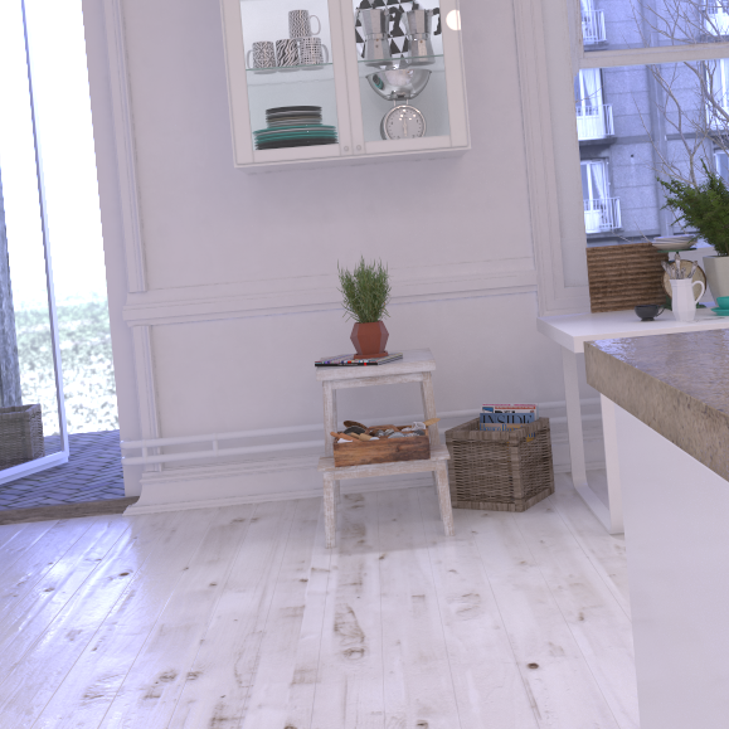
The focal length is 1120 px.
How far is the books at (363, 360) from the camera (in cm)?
382.0
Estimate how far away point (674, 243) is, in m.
3.91
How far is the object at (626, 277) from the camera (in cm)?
402.4
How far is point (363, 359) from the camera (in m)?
3.82
